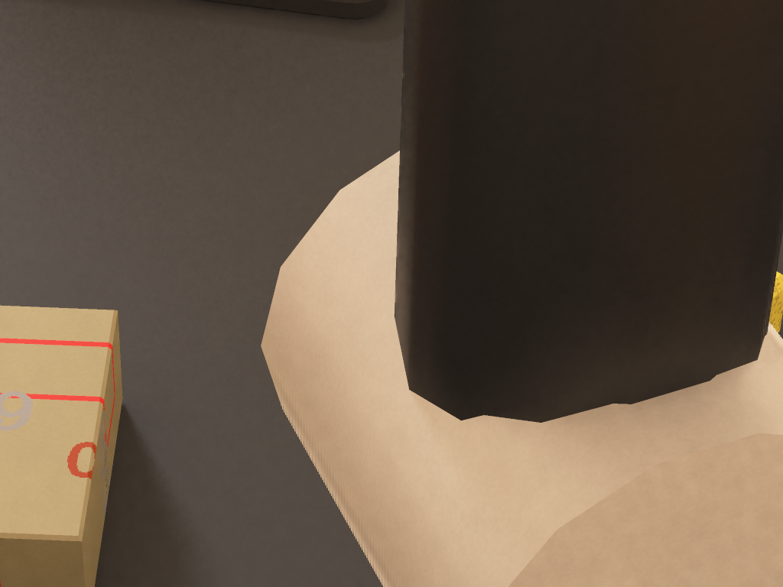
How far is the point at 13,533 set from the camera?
0.59 metres

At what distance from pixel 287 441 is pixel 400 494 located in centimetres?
21.2

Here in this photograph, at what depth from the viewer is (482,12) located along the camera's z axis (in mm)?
384

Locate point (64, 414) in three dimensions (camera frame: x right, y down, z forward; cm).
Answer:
(-7.1, 2.6, 61.6)

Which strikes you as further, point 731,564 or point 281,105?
point 281,105

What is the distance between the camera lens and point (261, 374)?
670 millimetres

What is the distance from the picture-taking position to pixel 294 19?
2.543ft

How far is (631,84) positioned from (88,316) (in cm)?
27.8

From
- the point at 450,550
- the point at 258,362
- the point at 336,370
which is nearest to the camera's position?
the point at 450,550

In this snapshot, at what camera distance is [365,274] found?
46.1cm

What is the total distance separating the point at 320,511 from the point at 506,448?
214mm

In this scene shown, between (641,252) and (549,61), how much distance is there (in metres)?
0.04

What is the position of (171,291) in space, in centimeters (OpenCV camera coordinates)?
(-5.4, 0.0, 69.1)

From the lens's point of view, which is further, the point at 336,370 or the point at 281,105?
the point at 281,105

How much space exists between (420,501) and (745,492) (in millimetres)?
50

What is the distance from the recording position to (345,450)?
46.0 centimetres

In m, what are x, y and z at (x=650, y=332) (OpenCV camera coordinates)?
(0.038, 0.006, 0.415)

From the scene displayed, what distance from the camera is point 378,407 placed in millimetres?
450

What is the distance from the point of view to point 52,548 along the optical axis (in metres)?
0.59

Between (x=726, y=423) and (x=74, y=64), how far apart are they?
37.1 cm

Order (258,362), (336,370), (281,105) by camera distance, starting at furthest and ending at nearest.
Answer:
(281,105) > (258,362) > (336,370)

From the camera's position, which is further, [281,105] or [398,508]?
[281,105]

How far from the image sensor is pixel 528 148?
0.40 metres
